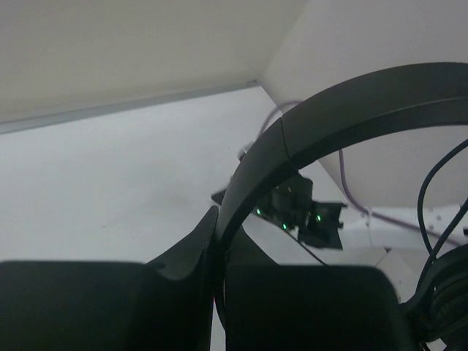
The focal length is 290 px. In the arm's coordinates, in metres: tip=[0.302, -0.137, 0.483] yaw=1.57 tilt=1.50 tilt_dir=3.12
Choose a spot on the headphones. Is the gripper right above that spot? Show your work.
Headphones: pixel (405, 98)
Going straight down, the gripper lands at: (126, 327)
Error right in the picture ≈ 0.006 m
Error up in the picture ≈ -0.021 m (measured parallel to the ground, though from here the point appears above the landing spot)
Picture right, in the arm's axes = (cos(yaw), sin(yaw)) = (cos(1.57), sin(1.57)) = (0.001, 1.000)
Picture up, in the arm's axes = (-sin(yaw), cos(yaw)) = (-1.000, 0.001)
Move = error right × picture right + error up × picture up = 0.006 × (0.001, 1.000) + (-0.021) × (-1.000, 0.001) = (0.021, 0.006) m
New position = tip + move = (0.302, -0.137) + (0.021, 0.006) = (0.323, -0.131) m
Length of the move = √(0.021² + 0.006²) = 0.022 m
Lined up (within 0.02 m)? 0.022 ≥ 0.02, so no
